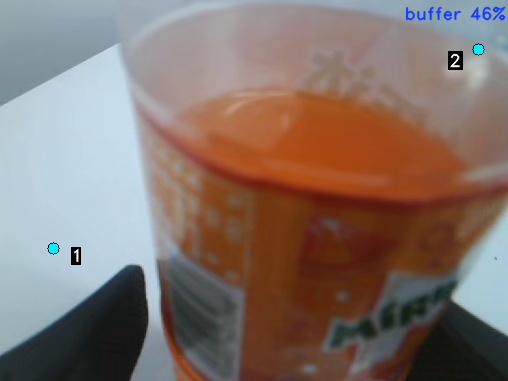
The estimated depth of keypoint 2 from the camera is 18.9 inches.
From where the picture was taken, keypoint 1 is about 8.7 inches away.
